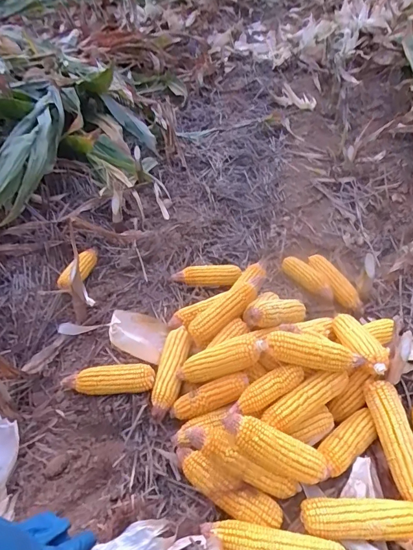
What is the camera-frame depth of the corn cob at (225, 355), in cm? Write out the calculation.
Edge pixels: (179, 377), (260, 344)
Actual size across the line of sight ~ 16.3 cm
Size in the image = sqrt((260 - 179)**2 + (377 - 344)**2) = 87 px
Focal length ~ 410 px
Distance = focal length * actual size / size in the image = 410 * 16.3 / 87 = 76.8 cm
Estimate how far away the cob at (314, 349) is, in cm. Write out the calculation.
Edge pixels: (265, 341), (364, 361)
Actual size across the line of sight ~ 18.3 cm
Size in the image = sqrt((364 - 265)**2 + (361 - 341)**2) = 101 px
Distance = focal length * actual size / size in the image = 410 * 18.3 / 101 = 74.3 cm
